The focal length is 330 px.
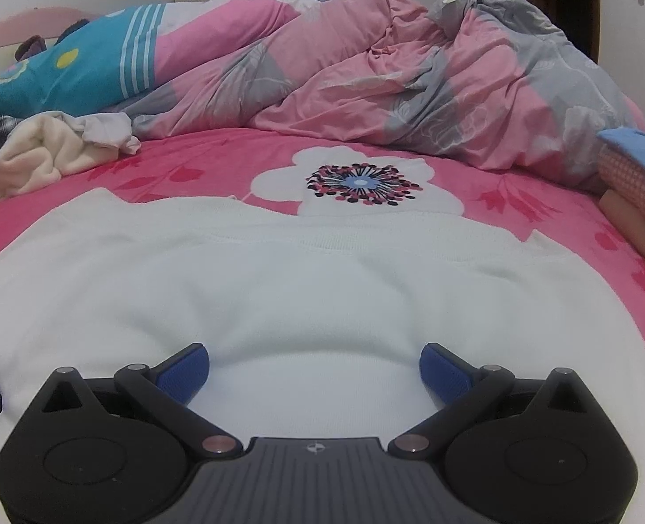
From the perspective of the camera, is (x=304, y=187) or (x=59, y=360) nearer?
(x=59, y=360)

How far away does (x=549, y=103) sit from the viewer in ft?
1.36

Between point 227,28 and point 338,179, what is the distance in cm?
49.3

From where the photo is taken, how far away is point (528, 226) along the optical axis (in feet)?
1.03

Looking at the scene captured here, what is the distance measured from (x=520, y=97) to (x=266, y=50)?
0.47 meters

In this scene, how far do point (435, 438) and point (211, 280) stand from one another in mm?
146

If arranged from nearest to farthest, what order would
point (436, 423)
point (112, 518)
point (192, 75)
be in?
1. point (112, 518)
2. point (436, 423)
3. point (192, 75)

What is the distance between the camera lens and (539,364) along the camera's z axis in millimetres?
128

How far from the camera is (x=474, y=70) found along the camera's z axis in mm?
445

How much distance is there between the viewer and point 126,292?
0.16 m

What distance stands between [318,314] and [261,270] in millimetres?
49

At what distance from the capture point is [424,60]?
516 mm

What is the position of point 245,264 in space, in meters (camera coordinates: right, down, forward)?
(-0.045, 0.002, 0.190)

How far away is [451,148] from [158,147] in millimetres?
479

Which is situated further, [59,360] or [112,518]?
[59,360]

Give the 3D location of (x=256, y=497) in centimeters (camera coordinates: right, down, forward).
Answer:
(-1.1, 3.8, 4.3)

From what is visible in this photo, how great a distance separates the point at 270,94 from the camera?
559 mm

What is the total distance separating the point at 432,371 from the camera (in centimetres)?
12.0

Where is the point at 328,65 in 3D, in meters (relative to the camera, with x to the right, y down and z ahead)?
(0.013, -0.385, 0.567)

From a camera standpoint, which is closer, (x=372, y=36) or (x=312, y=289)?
(x=312, y=289)

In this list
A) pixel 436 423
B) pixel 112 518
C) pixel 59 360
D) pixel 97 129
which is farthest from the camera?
pixel 97 129

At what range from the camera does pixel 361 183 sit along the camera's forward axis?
1.231 ft

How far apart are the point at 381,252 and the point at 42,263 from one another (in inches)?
9.85
